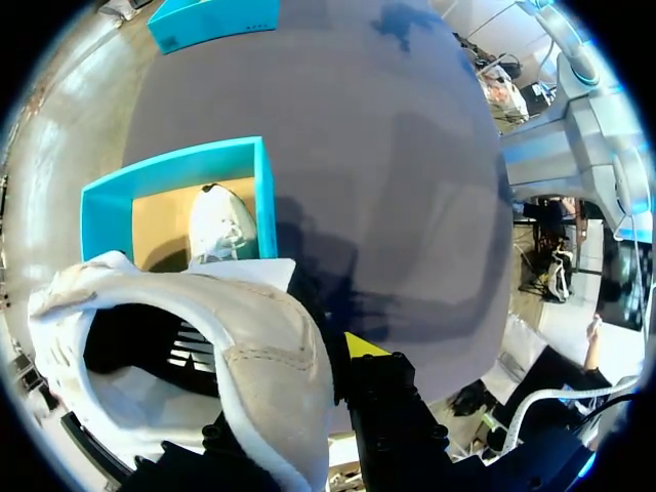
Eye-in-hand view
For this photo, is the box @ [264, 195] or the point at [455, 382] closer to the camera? box @ [264, 195]
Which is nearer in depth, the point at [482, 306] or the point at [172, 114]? point at [172, 114]
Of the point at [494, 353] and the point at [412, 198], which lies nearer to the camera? point at [412, 198]
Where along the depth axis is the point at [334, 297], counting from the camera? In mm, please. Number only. 373
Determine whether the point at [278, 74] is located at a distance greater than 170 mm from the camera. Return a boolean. true
